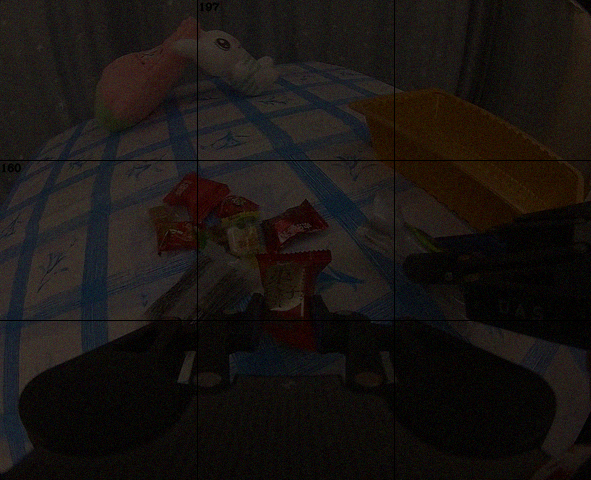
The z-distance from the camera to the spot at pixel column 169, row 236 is 207 mm.
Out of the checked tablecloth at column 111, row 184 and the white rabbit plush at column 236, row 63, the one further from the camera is the white rabbit plush.
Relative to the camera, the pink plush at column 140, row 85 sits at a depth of 337 mm.
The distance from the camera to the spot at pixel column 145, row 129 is 387 mm.
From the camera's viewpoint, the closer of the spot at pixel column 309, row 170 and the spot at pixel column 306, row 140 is the spot at pixel column 309, row 170.
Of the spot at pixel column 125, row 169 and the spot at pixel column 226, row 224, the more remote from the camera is the spot at pixel column 125, row 169.
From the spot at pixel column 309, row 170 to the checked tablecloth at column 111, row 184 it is 239 mm.
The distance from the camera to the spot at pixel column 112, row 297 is 184 mm.
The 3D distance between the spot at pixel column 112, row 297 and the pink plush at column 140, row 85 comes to 331 mm.
